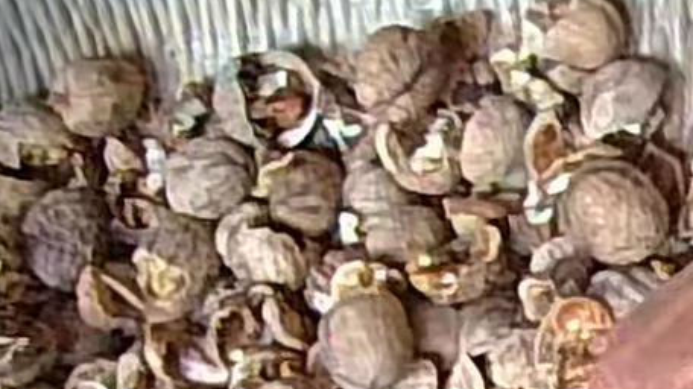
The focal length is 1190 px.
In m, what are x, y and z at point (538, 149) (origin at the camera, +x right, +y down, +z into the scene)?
(0.062, -0.015, 0.381)

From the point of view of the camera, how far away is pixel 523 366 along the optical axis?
35.8 centimetres

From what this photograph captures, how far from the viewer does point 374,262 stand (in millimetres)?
386

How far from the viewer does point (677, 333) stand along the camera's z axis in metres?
0.221

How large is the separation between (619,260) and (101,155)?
225 mm

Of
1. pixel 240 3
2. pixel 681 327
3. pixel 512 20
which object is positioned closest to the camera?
pixel 681 327

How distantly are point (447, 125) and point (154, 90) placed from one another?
0.142 meters

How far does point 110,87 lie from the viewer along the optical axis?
1.522 feet

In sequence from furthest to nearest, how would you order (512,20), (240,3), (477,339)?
(240,3) > (512,20) > (477,339)

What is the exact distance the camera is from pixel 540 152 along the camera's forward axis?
38.2 centimetres

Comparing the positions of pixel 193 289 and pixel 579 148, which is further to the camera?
pixel 193 289

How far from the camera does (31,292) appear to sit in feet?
1.532

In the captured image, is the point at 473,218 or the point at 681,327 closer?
the point at 681,327

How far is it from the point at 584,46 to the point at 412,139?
0.216 ft

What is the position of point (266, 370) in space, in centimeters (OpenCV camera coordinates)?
(-2.6, 5.8, 39.4)

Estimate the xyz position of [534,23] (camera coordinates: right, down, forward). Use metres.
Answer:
(0.061, -0.055, 0.383)

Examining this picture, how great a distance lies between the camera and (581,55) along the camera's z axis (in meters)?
0.379

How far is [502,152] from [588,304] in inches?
2.48

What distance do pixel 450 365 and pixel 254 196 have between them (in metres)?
0.102

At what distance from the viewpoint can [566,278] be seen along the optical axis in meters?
0.364

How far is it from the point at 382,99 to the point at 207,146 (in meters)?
0.077

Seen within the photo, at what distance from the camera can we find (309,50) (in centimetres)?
46.2
